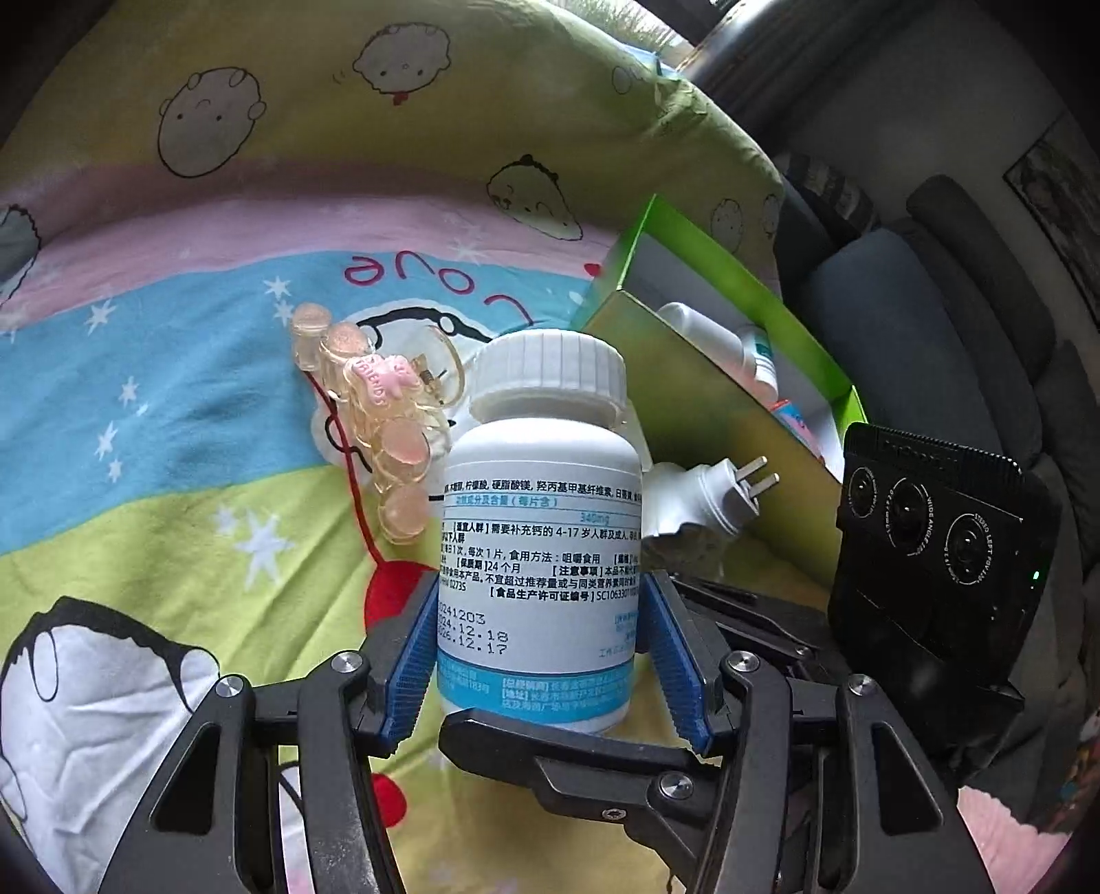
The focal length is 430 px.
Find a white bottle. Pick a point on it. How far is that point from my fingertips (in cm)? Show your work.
Where the fingertips would meet: at (545, 580), depth ≈ 13.1 cm
White bottle: at (544, 488), depth ≈ 9.0 cm
Forward = object depth - fingertip depth = 9.0 - 13.1 = -4.1 cm
Right of the fingertips ≈ 0.0 cm
Down from the fingertips ≈ -3.1 cm
Straight-line distance = sqrt(forward^2 + right^2 + down^2) = sqrt((-4.1)^2 + 0.0^2 + (-3.1)^2) = 5.1 cm
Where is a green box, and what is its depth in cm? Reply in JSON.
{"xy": [696, 417], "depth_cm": 20.2}
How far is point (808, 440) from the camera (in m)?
0.251
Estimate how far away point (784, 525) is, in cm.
23.8
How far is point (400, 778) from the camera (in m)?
0.105
